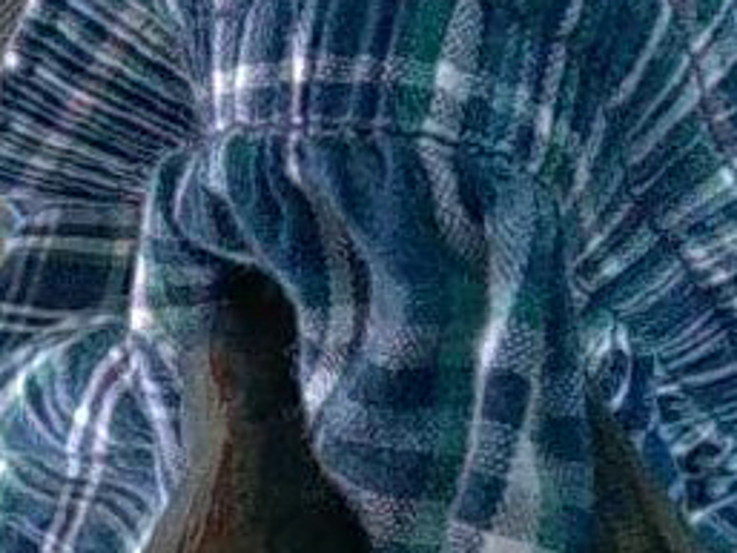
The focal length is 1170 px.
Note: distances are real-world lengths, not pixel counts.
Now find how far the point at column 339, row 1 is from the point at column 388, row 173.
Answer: 1.2 centimeters
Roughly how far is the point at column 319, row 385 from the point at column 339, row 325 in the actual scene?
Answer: 0.4 centimeters
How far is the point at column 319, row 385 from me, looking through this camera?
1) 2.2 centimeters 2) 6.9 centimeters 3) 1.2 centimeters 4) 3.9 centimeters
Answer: 2
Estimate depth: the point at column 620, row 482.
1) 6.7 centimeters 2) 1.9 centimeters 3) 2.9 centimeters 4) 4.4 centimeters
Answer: 1
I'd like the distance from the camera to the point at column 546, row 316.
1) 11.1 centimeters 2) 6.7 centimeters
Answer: 2
